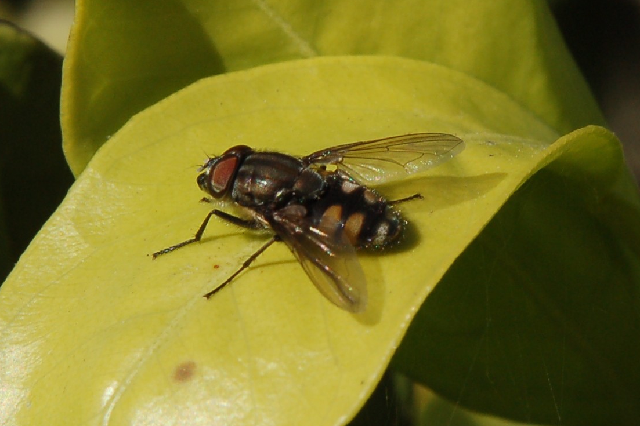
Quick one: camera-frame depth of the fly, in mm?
57
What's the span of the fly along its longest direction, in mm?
13
